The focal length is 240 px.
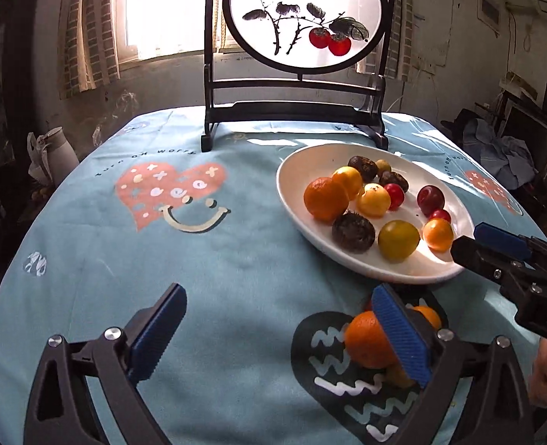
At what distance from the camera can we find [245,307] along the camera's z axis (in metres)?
0.178

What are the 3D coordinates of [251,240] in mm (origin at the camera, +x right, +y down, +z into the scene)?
(-22, 17, 235)

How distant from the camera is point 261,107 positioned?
0.416 metres

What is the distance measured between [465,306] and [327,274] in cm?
15.4

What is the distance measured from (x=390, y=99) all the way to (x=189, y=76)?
3.130 ft

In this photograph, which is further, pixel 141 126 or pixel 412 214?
pixel 141 126

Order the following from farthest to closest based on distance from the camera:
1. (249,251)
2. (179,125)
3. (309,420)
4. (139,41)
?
1. (139,41)
2. (179,125)
3. (249,251)
4. (309,420)

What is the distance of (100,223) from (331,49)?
1.501ft

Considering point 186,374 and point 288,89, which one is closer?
point 186,374

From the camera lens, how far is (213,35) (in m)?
0.307

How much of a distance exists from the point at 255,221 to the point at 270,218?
17 millimetres

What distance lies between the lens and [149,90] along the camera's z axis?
840 millimetres

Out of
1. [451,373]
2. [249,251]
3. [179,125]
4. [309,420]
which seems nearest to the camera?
[451,373]

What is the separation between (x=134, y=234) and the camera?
8.65 inches

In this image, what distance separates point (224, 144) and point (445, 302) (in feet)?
1.286

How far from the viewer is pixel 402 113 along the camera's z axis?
3.285 feet

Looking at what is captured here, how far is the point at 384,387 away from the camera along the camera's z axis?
0.128 metres

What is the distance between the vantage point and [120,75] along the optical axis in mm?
758

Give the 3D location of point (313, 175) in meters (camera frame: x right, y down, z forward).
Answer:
(0.053, -0.063, 0.311)

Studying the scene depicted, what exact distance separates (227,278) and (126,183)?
204mm

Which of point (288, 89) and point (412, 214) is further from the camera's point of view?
point (288, 89)

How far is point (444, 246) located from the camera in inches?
7.83

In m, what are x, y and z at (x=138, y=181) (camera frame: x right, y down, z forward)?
(-0.184, -0.055, 0.282)
